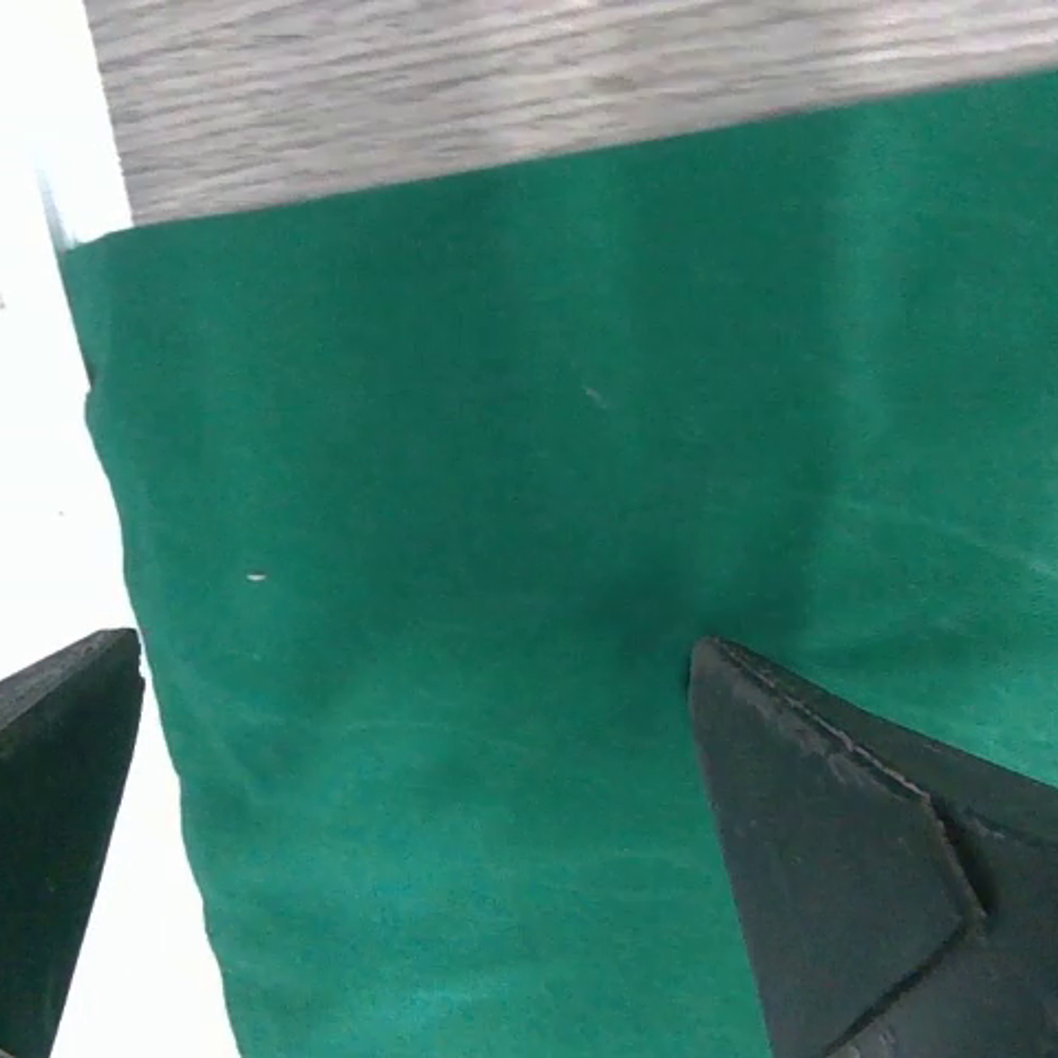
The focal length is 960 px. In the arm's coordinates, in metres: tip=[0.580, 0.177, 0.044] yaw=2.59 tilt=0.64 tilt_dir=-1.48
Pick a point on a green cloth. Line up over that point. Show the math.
Green cloth: pixel (867, 386)
Where the gripper would land: (460, 600)
Error right in the picture: about 0.058 m
Error up in the picture: about 0.043 m
Picture right, in the arm's axes = (cos(yaw), sin(yaw)) = (cos(2.59), sin(2.59)) = (-0.852, 0.524)
Picture up, in the arm's axes = (-sin(yaw), cos(yaw)) = (-0.524, -0.852)
Move = error right * picture right + error up * picture up = 0.058 * (-0.852, 0.524) + 0.043 * (-0.524, -0.852) = (-0.072, -0.006) m
New position = tip + move = (0.580, 0.177) + (-0.072, -0.006) = (0.508, 0.171) m
Distance to move = sqrt((-0.072)^2 + (-0.006)^2) = 0.072 m
Lined up already (within 0.02 m)? 0.072 >= 0.02, so no
